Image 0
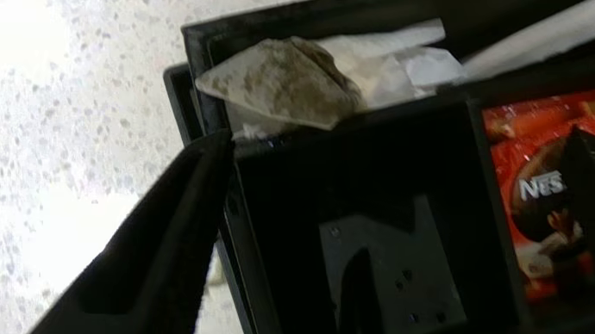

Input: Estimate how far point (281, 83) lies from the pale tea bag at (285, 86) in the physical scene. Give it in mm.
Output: 1 mm
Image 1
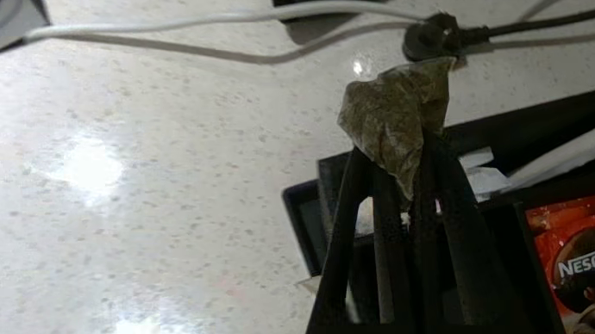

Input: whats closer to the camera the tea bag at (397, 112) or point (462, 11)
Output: the tea bag at (397, 112)
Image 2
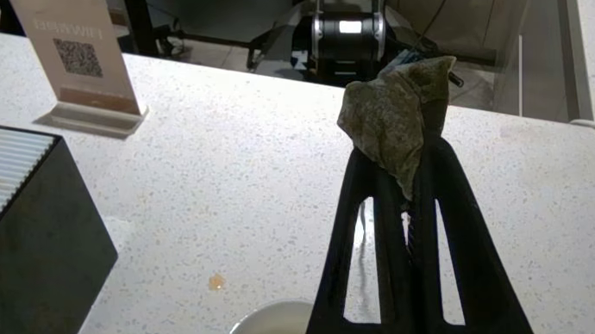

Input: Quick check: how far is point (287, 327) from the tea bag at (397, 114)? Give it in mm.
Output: 277 mm
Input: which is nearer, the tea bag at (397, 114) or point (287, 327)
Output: the tea bag at (397, 114)
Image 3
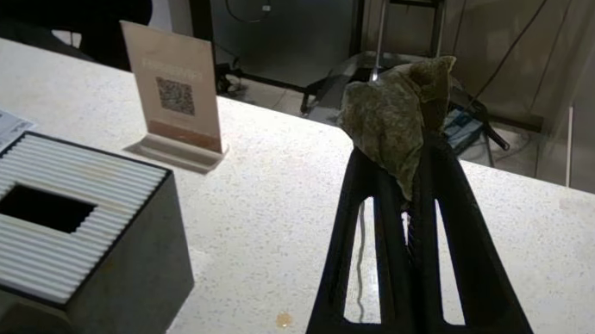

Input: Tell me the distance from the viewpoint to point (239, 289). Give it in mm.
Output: 540 mm
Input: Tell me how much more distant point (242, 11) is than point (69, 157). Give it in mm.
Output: 1319 mm
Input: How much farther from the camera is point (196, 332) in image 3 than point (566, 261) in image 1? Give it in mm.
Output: 260 mm
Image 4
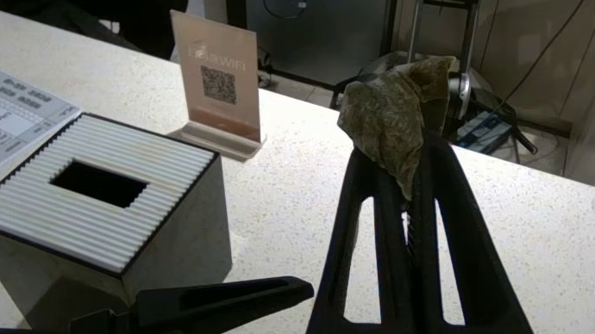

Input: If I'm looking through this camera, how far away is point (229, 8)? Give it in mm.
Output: 1453 mm
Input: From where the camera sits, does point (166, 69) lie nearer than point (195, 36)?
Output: nope
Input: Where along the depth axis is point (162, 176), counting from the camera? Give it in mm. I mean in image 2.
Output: 579 mm
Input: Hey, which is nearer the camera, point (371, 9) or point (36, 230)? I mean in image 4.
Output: point (36, 230)
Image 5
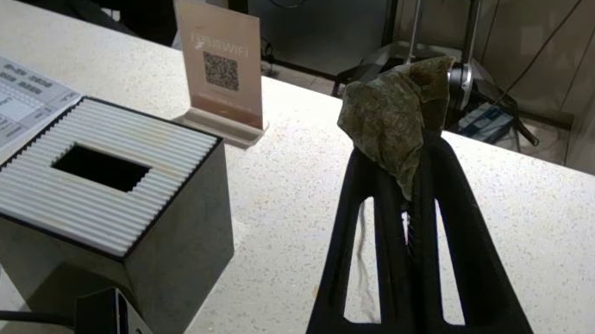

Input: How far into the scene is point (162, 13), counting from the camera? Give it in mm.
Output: 1390 mm
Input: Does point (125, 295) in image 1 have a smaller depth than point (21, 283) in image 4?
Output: yep
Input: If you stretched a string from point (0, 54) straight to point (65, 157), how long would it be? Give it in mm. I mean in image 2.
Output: 391 mm
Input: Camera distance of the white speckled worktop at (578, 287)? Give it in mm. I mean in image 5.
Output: 512 mm
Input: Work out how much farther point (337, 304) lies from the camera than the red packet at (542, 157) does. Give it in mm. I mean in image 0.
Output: 34 mm
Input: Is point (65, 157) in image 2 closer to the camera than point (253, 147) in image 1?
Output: nope
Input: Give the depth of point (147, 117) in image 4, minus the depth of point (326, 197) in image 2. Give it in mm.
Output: 182 mm
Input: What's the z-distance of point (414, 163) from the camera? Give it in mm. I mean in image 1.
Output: 123 mm
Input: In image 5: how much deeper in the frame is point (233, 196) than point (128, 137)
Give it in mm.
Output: 155 mm
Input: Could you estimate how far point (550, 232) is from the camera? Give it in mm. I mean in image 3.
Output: 573 mm
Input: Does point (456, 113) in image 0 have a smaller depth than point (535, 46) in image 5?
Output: yep
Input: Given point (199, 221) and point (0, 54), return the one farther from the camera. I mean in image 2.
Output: point (0, 54)
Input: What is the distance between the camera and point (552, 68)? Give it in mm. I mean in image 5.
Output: 1585 mm
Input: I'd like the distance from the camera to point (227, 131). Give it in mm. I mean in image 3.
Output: 704 mm
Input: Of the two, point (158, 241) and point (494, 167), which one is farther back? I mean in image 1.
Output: point (158, 241)
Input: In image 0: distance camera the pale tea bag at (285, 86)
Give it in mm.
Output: 147 mm
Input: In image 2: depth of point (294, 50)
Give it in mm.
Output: 1676 mm
